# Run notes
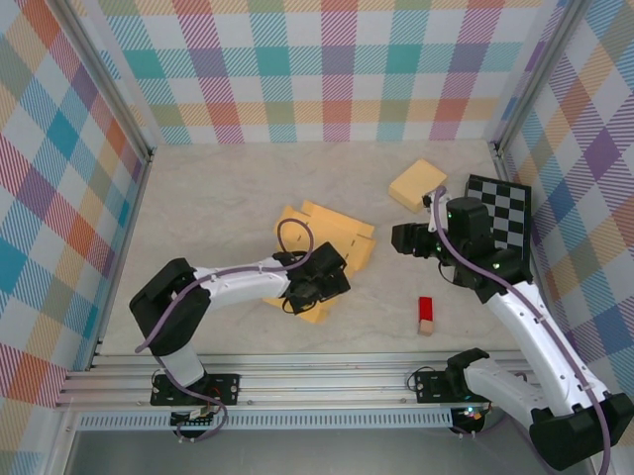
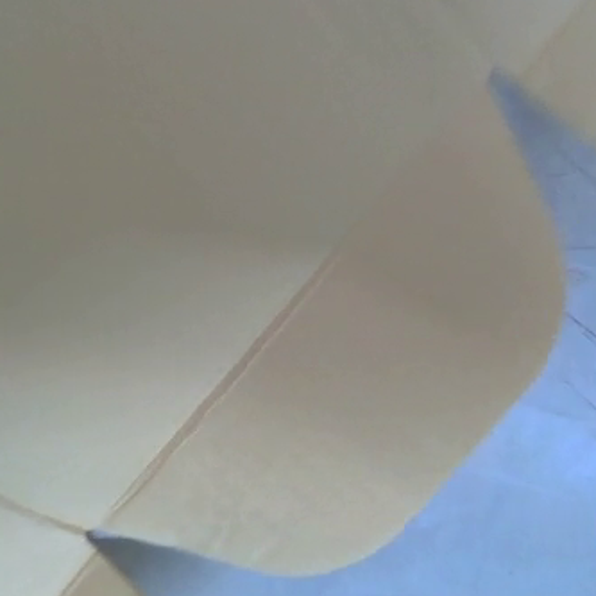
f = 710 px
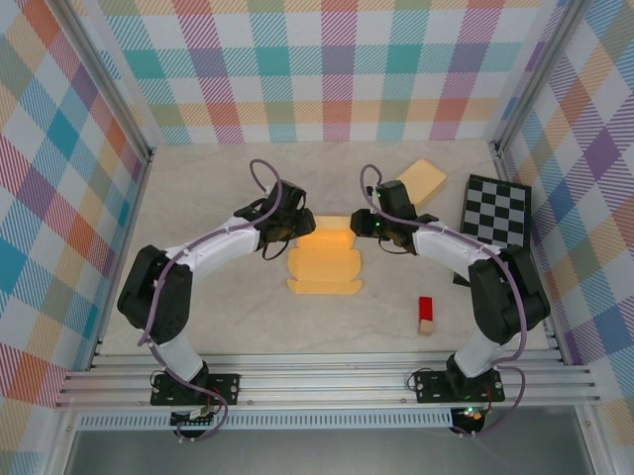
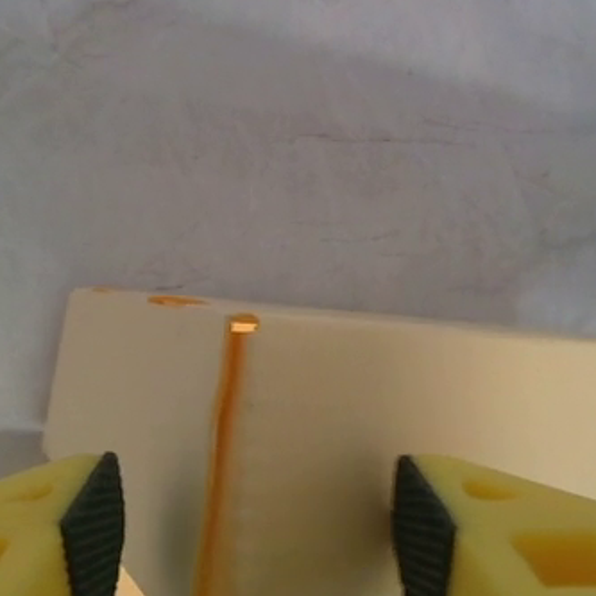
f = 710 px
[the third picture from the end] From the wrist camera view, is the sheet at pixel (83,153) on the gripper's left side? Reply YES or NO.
YES
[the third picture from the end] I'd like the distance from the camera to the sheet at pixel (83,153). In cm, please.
Relative to the camera, the sheet at pixel (83,153) sits at a depth of 10.1 cm.
